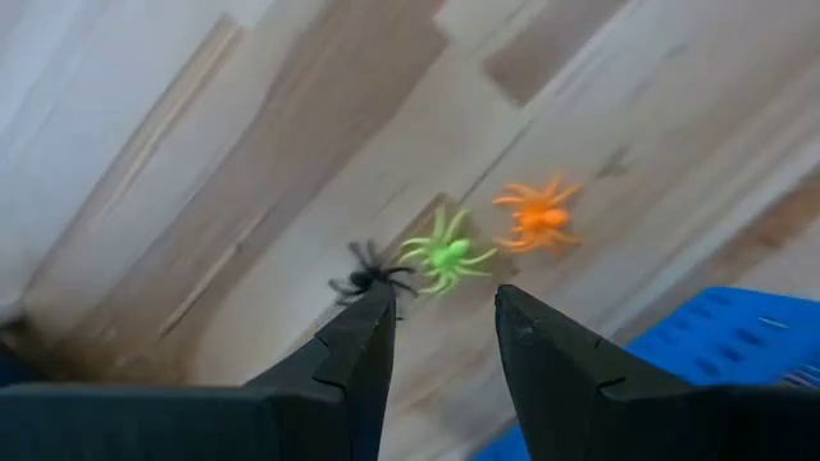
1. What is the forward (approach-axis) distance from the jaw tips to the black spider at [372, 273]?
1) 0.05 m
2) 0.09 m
1
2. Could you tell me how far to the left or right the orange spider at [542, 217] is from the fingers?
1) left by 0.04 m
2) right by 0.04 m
2
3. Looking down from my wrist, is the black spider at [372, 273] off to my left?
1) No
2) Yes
2
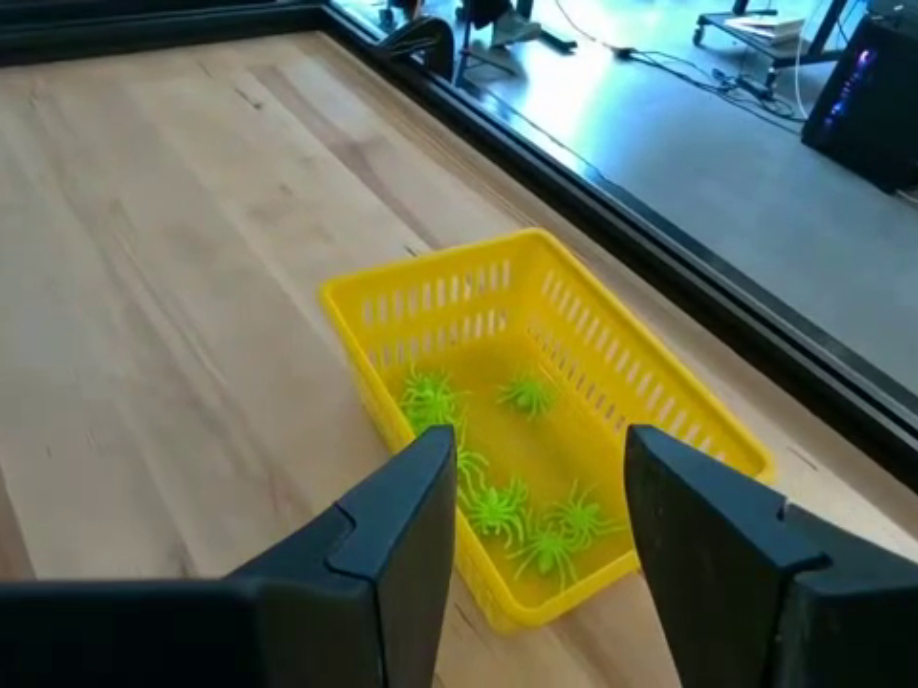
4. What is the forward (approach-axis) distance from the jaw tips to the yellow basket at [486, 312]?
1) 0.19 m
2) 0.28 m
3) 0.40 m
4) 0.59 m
1
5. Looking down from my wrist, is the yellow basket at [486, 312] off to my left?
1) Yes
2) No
1
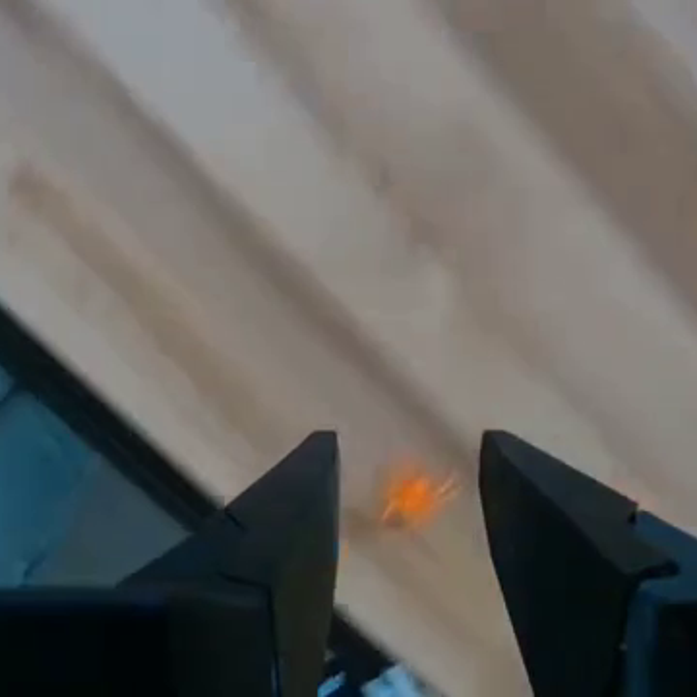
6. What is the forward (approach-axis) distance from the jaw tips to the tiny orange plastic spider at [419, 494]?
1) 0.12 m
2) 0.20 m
1
